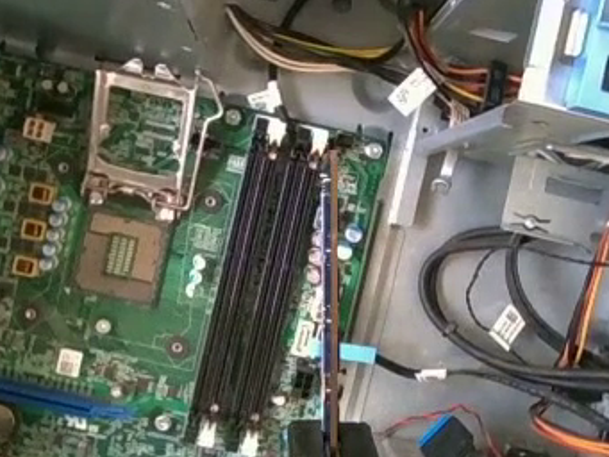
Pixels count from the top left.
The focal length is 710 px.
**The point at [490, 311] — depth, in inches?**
14.6 in or so.

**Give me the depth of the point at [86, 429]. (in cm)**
35.2 cm, roughly.

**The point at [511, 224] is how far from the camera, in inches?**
12.5 in, roughly.

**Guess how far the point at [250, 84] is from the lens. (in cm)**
It's about 36.0 cm away.

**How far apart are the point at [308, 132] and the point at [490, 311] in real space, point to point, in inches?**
Roughly 5.3 in.

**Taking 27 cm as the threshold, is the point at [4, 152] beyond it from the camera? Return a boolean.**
true

